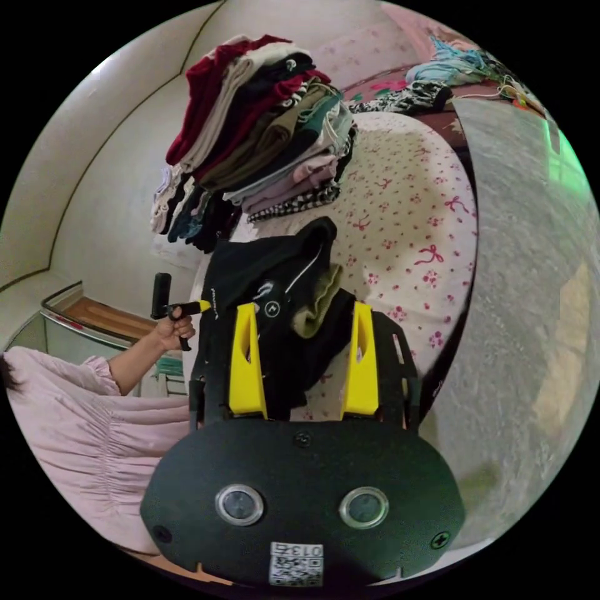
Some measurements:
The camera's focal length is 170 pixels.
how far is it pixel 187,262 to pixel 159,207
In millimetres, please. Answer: 2000 millimetres
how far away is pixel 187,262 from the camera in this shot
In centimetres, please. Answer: 232.0 centimetres
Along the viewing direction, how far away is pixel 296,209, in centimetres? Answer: 44.4 centimetres
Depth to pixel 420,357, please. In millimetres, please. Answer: 172 millimetres
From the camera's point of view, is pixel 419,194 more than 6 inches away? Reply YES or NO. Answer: YES
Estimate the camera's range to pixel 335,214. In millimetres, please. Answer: 344 millimetres
